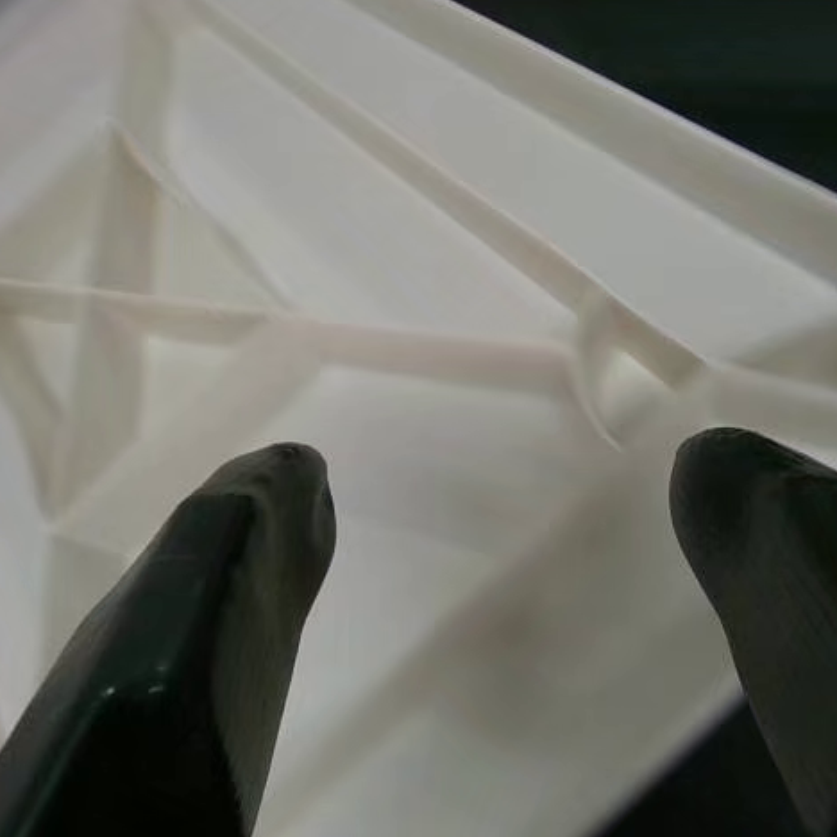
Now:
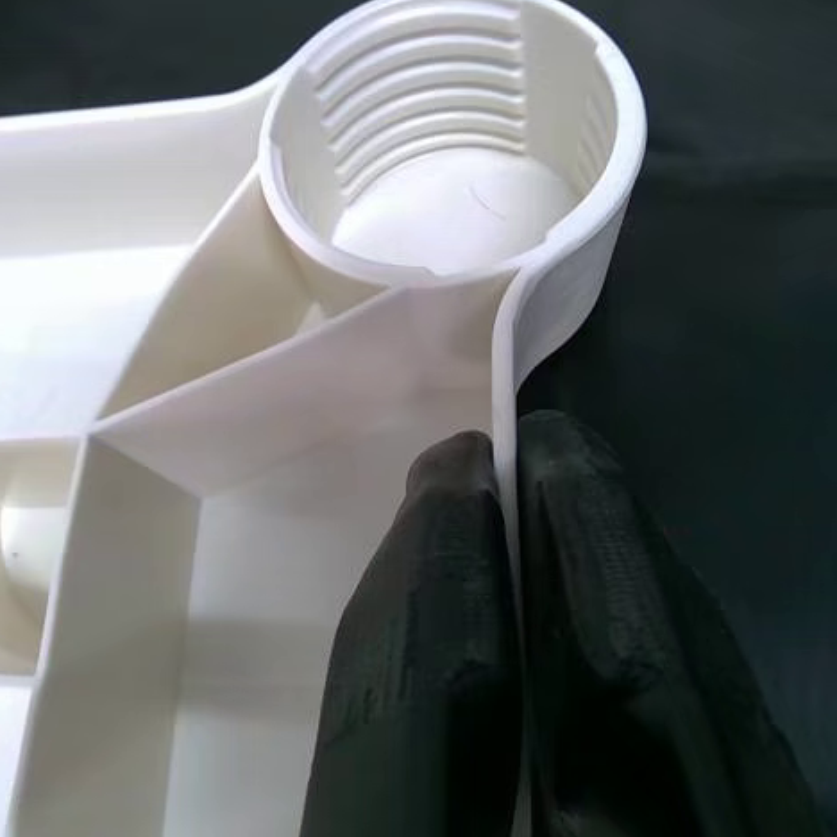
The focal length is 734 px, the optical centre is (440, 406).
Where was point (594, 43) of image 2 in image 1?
out of view
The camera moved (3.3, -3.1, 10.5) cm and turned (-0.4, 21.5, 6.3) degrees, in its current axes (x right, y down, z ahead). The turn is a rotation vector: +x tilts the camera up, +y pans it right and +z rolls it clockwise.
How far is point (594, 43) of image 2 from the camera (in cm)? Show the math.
Match in image 1: out of view, so can't triangulate
Depth by eye ≈ 8.6 cm
